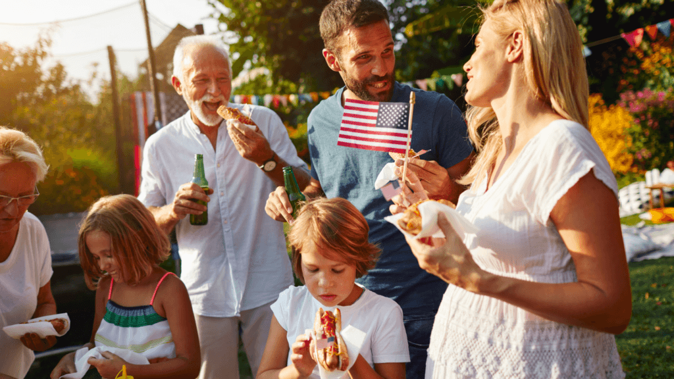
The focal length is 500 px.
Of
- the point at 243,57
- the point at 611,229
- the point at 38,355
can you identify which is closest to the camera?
the point at 611,229

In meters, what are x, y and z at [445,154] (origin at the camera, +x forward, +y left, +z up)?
(2.64, -0.58, 0.19)

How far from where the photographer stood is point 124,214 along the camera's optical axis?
278 cm

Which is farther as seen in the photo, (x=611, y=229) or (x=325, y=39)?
(x=325, y=39)

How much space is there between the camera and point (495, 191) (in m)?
1.63

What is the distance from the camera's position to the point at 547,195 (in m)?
1.45

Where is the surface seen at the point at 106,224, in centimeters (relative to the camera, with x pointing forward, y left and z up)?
(271, 126, -19)

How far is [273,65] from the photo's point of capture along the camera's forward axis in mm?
13625

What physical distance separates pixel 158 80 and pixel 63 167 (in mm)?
4741

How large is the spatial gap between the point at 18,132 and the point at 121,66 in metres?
5.60

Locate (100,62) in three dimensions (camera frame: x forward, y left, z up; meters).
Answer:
(8.98, 4.29, 2.31)

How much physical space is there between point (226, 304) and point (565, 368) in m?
2.17

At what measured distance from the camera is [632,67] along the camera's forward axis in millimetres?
14562

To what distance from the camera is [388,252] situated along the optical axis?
262 cm

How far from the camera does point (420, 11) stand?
14.1 metres

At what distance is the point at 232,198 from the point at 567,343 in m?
2.26

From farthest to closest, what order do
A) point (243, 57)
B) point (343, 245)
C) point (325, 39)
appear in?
point (243, 57) > point (325, 39) > point (343, 245)

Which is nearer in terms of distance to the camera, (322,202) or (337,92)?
(322,202)

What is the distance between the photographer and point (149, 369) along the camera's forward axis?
8.17 ft

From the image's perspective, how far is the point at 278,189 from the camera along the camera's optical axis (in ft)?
8.73

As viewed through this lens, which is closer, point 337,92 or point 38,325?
point 38,325

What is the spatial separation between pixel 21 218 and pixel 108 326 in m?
0.83

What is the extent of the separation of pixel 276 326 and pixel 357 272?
451mm
